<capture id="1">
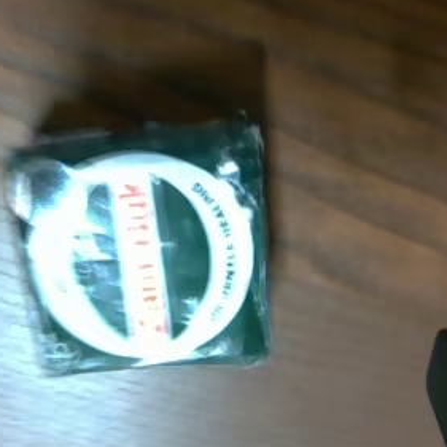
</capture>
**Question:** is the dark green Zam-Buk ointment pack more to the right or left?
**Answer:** Left

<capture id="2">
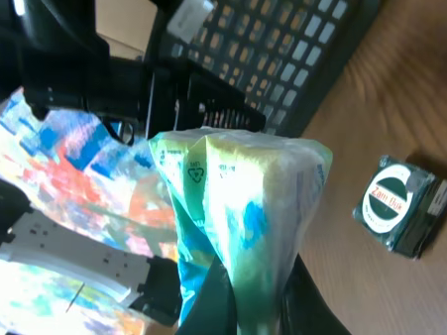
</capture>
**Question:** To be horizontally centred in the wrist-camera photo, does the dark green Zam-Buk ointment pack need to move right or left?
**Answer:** Left

